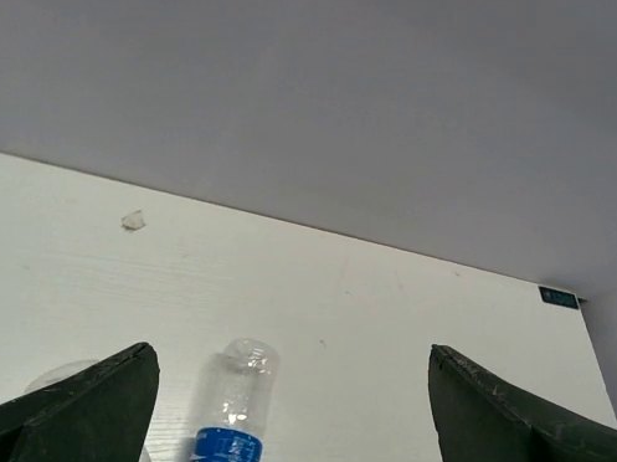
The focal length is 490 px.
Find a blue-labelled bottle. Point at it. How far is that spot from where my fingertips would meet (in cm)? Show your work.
Where the fingertips would meet: pixel (290, 355), depth ≈ 14.9 cm
Blue-labelled bottle: pixel (227, 447), depth ≈ 44.1 cm
Ahead = object depth - fingertip depth = 44.1 - 14.9 = 29.2 cm
Right of the fingertips ≈ -6.8 cm
Down from the fingertips ≈ 11.7 cm
Total distance = sqrt(ahead^2 + right^2 + down^2) = sqrt(29.2^2 + (-6.8)^2 + 11.7^2) = 32.2 cm
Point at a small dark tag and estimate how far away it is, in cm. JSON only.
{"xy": [561, 298], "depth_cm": 91.8}
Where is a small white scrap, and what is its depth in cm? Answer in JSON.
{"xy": [132, 221], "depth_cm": 55.3}
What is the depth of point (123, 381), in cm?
12.2
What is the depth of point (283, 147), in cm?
53.8
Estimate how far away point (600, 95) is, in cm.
49.8
